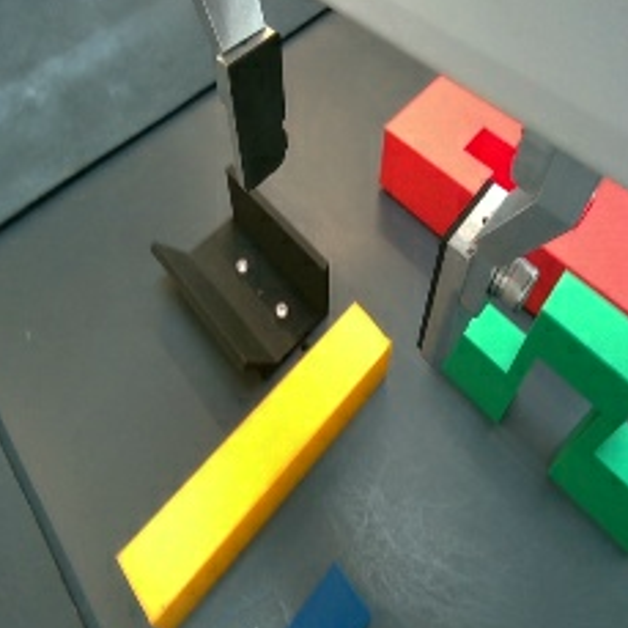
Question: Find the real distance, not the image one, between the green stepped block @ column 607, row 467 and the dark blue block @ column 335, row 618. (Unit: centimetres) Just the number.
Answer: 17.7

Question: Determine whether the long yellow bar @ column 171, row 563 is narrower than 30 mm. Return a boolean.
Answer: false

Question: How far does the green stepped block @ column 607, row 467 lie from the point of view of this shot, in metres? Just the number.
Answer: 0.257

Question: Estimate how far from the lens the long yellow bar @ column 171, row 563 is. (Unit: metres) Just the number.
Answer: 0.240

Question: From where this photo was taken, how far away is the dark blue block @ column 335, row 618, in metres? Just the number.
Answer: 0.235

